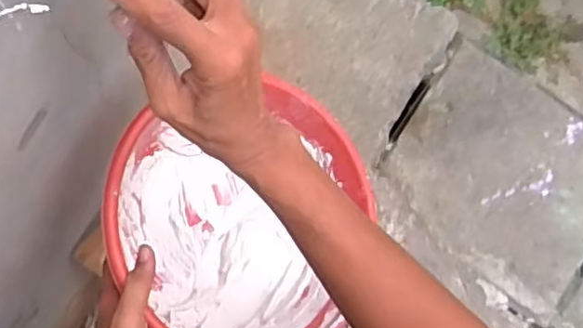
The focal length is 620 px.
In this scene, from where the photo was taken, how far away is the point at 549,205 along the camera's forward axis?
1.511m

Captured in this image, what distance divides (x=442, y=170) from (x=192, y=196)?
984 mm

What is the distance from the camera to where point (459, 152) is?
4.868 ft

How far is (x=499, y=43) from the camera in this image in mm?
1577

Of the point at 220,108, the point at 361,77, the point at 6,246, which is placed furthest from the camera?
the point at 361,77

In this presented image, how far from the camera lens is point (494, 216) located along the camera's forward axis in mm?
1488

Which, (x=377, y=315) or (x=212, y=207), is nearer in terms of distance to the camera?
(x=377, y=315)

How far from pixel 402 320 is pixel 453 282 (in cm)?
111.9

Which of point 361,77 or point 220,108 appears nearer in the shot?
point 220,108

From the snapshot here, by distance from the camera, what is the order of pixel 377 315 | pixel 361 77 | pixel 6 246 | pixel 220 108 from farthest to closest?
1. pixel 361 77
2. pixel 6 246
3. pixel 377 315
4. pixel 220 108

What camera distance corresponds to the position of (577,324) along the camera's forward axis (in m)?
1.527

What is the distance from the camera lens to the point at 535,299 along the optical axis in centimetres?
147.9

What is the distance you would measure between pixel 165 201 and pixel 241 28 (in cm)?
28.5

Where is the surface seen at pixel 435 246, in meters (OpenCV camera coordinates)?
(0.330, 0.195, 1.451)

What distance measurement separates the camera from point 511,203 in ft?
4.909

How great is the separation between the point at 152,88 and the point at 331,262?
0.510 feet

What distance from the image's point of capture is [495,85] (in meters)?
1.502

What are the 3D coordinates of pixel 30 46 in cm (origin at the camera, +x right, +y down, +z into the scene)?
(-14.8, -6.5, 34.6)

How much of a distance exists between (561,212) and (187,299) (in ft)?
3.956

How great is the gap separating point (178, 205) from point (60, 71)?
0.685ft

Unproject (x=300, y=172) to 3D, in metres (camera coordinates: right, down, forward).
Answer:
(0.005, 0.006, 0.387)

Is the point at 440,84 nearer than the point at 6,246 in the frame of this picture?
No

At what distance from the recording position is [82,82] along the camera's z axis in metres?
0.448
